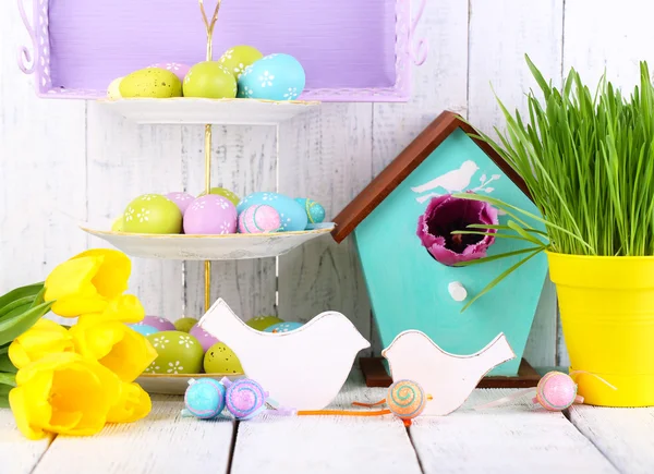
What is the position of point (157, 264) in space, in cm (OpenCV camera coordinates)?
(-27, 4, 137)

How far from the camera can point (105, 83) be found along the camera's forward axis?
1318mm

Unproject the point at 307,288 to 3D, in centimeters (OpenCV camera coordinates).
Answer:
(-3, 8, 136)

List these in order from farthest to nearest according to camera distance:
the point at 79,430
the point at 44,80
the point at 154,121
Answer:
the point at 44,80 > the point at 154,121 > the point at 79,430

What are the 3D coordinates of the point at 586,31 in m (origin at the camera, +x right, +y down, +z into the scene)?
(0.40, -0.32, 1.33)

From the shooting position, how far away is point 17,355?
37.4 inches

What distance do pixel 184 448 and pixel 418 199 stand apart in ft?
1.59

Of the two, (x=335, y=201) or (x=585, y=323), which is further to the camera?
(x=335, y=201)

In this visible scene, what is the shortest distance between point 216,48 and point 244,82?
234mm

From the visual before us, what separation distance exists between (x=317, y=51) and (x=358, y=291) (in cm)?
38

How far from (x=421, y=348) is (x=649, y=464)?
0.28 meters

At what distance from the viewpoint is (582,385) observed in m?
1.07

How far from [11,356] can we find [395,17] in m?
0.74

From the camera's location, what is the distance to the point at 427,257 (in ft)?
3.90

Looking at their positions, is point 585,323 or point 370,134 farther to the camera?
point 370,134

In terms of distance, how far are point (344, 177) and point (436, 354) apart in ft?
1.37

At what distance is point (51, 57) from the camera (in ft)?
4.30

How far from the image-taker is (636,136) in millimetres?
1019

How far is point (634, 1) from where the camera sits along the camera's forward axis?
52.7 inches

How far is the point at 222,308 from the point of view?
1.01 meters

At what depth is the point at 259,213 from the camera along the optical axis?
42.1 inches

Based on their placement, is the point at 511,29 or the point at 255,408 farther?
the point at 511,29

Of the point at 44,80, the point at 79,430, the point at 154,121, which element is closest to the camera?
the point at 79,430
